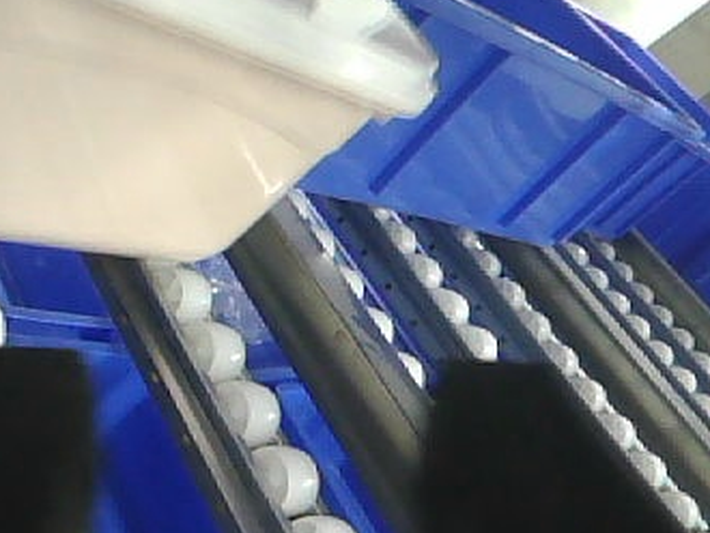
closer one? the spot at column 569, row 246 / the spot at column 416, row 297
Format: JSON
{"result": "spot at column 416, row 297"}

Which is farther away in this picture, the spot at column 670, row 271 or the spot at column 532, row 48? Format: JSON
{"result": "spot at column 670, row 271"}

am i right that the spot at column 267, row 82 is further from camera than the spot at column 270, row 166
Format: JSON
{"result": false}

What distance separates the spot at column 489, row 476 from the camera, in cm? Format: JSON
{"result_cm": 10.9}

